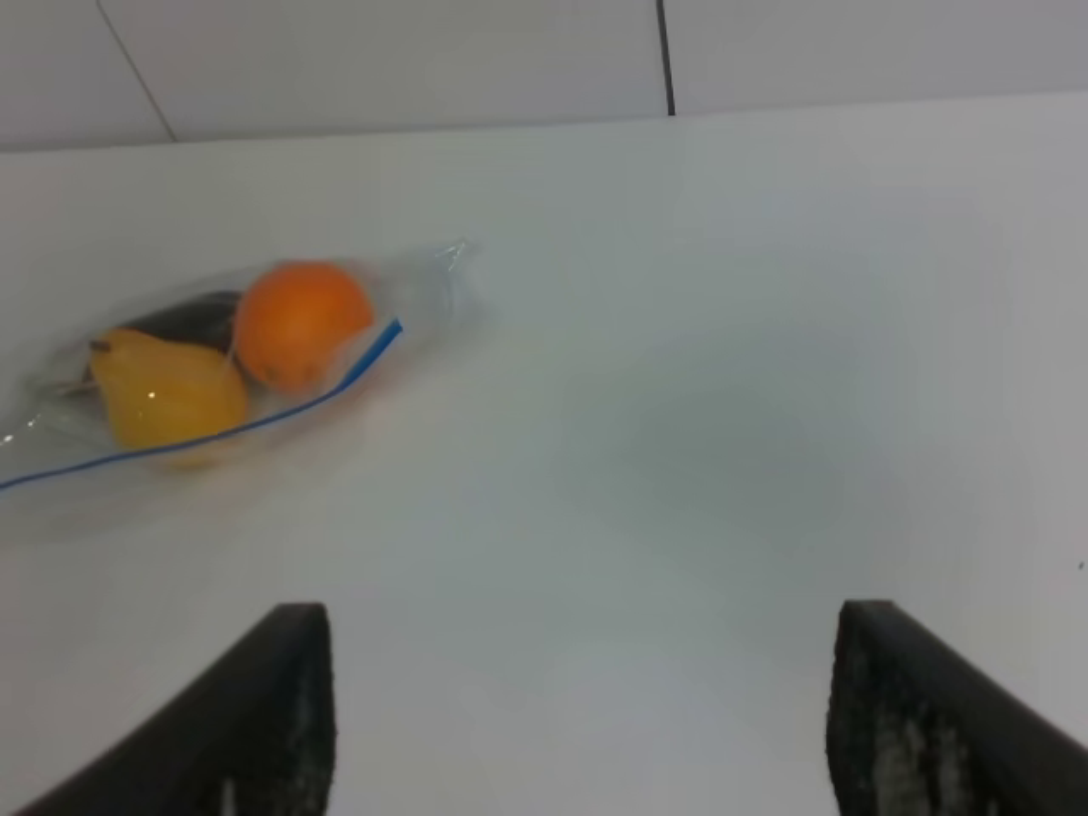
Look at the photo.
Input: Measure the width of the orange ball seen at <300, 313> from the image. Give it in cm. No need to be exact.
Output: 8 cm.
